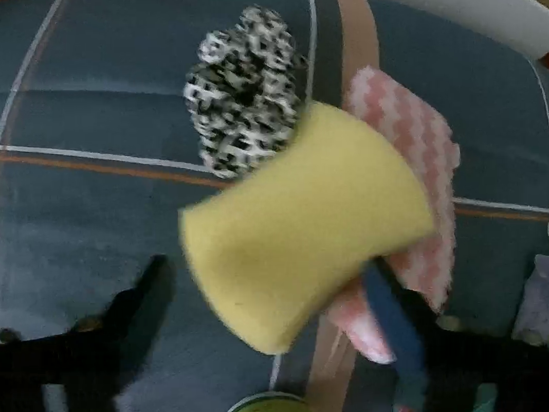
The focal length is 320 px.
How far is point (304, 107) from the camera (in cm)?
14.4
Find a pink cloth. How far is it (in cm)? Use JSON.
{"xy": [380, 102], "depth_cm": 16.1}
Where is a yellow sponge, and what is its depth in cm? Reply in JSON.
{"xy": [272, 246], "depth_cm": 11.8}
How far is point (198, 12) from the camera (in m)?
0.190
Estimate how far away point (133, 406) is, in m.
0.140
